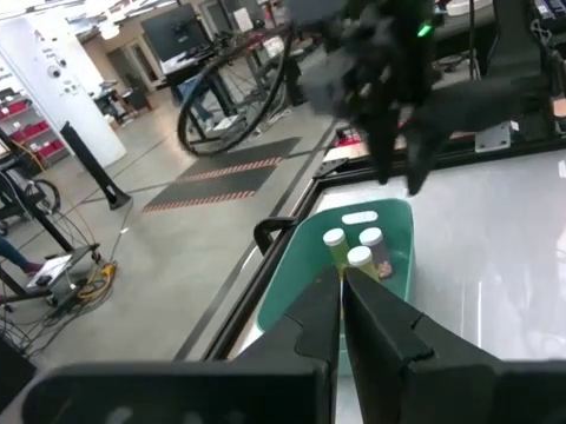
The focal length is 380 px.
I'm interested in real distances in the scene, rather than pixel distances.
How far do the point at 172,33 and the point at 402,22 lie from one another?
13.360ft

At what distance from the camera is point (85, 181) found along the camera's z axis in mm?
5038

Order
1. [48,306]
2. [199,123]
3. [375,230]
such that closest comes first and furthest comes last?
[375,230] → [48,306] → [199,123]

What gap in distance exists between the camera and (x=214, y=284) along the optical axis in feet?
7.28

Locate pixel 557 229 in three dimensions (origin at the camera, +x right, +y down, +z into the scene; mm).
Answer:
(310, 19, 411)

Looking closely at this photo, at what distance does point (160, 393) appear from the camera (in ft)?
0.12

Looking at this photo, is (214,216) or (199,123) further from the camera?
(199,123)

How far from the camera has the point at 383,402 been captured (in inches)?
2.64

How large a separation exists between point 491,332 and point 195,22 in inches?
166.18

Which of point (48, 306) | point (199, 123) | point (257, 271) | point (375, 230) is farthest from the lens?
point (199, 123)

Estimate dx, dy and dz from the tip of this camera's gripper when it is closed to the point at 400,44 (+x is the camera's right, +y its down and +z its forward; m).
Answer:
(0.067, -0.140, 0.160)

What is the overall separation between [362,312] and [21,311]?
3614mm

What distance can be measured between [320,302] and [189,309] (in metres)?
2.17

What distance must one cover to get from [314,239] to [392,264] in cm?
10.4

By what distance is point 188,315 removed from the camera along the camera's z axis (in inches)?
82.30

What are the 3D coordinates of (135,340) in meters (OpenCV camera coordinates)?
(-0.794, 0.696, 2.094)

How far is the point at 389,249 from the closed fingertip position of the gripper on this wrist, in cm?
39.3

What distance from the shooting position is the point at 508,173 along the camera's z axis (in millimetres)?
526

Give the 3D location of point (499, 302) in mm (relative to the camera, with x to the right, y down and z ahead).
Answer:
(218, 91, 369)

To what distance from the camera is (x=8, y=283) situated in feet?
9.53

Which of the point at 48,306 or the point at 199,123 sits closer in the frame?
the point at 48,306

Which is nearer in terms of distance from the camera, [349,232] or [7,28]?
[349,232]

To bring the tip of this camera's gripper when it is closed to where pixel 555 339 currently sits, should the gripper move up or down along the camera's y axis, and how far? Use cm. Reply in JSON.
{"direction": "down", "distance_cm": 9.2}

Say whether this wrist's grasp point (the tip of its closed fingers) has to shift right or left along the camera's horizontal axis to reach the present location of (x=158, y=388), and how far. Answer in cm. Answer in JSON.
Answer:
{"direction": "left", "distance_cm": 2.8}

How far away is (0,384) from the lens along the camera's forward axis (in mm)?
2148

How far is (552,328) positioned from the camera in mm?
325

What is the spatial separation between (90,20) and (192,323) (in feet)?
14.41
